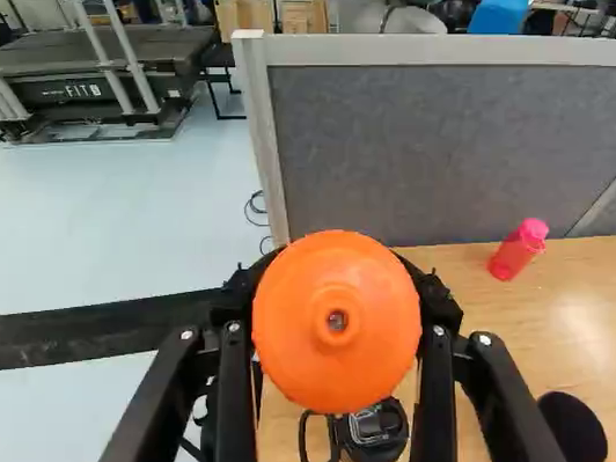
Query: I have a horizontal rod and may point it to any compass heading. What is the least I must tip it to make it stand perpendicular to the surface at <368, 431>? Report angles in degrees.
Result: 75
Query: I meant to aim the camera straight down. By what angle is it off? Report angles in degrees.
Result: 40
